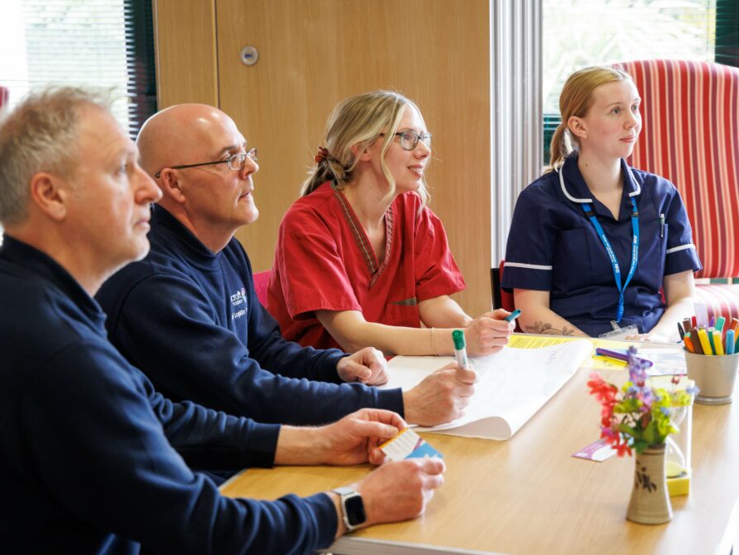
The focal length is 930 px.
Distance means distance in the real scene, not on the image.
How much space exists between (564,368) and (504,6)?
1.99 meters

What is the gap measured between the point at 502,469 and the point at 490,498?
4.0 inches

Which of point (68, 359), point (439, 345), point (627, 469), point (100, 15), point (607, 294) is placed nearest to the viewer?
point (68, 359)

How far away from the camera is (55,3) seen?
4.13 metres

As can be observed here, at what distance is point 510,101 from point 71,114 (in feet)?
8.32

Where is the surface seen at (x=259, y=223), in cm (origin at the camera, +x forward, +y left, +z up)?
(351, 41, 20)

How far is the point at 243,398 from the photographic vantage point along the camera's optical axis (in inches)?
62.6

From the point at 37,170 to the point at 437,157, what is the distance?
7.52 feet

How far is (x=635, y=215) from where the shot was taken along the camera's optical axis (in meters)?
2.64

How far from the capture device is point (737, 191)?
10.8 ft

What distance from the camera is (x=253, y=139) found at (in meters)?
3.45

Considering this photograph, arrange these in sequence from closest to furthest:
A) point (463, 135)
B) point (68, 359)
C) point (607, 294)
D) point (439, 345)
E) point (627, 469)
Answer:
point (68, 359) → point (627, 469) → point (439, 345) → point (607, 294) → point (463, 135)

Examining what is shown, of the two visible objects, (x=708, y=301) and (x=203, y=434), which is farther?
(x=708, y=301)

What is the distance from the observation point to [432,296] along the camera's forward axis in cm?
244

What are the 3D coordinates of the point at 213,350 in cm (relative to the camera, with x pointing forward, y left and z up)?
(157, 26, -12)

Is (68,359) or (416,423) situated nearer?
(68,359)

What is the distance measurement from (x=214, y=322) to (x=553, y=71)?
2.58m

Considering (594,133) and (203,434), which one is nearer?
(203,434)

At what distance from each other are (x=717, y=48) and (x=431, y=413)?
274 centimetres

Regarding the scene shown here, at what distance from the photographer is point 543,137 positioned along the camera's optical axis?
11.8ft

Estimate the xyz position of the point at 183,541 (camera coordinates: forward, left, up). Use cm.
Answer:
(112, 22, -32)

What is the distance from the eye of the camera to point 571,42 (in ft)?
12.4

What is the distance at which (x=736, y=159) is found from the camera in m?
3.31
